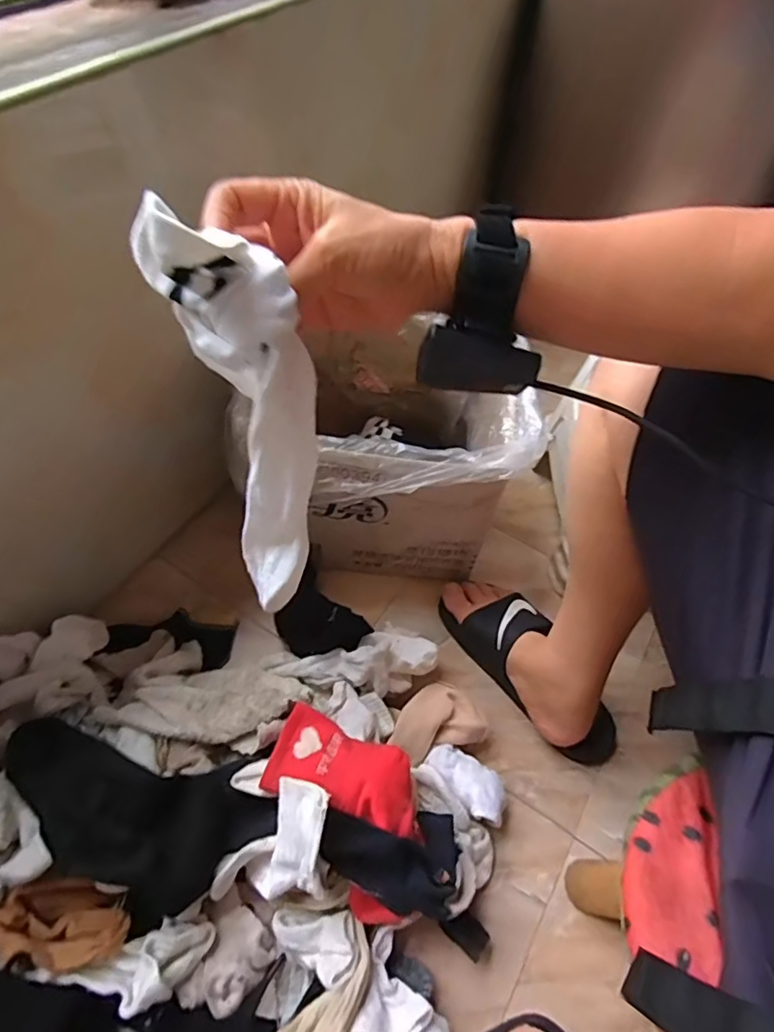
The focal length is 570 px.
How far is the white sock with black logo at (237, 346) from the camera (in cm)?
33.3
